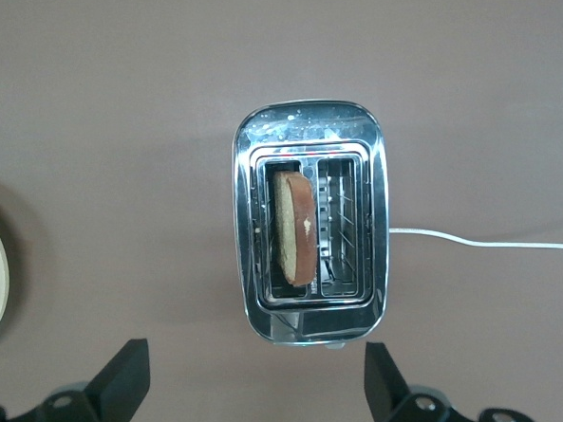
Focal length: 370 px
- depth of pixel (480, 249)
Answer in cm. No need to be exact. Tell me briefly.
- Depth: 55 cm.
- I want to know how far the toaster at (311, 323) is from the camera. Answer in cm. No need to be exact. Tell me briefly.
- About 38 cm from the camera.
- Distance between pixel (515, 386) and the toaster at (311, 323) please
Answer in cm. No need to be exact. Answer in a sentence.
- That's roughly 42 cm.
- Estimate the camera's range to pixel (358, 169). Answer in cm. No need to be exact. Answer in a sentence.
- The depth is 36 cm.
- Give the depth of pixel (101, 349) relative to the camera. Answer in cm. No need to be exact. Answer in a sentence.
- Pixel (101, 349) sits about 57 cm away.
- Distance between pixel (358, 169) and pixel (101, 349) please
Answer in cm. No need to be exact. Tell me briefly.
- ~49 cm
